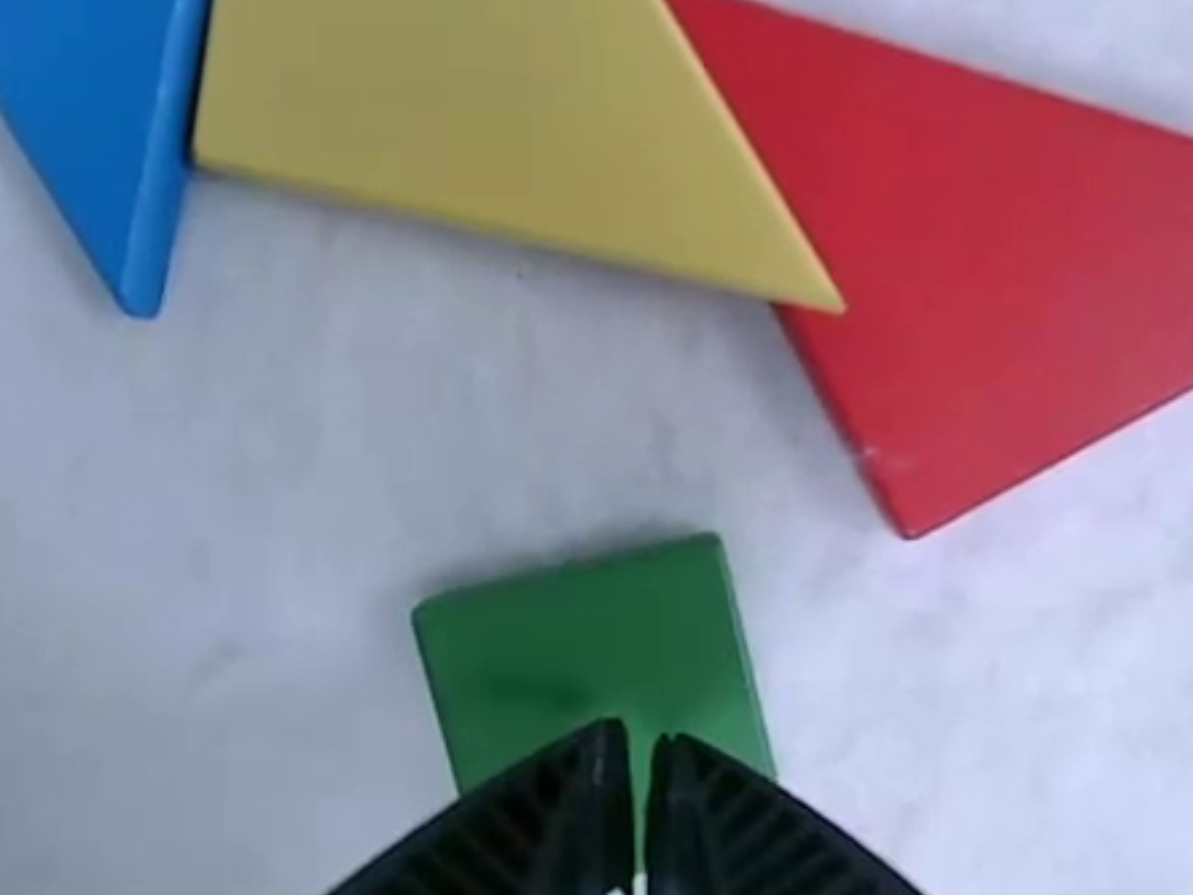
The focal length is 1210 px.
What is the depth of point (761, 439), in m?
0.136
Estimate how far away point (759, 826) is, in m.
0.110
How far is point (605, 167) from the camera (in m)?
0.122
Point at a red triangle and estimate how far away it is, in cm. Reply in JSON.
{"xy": [1038, 245], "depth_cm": 12.7}
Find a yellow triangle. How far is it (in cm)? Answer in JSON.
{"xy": [476, 100], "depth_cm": 12.0}
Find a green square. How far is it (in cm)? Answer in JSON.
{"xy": [587, 659], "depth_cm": 13.5}
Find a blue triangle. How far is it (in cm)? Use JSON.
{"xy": [73, 87], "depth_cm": 12.1}
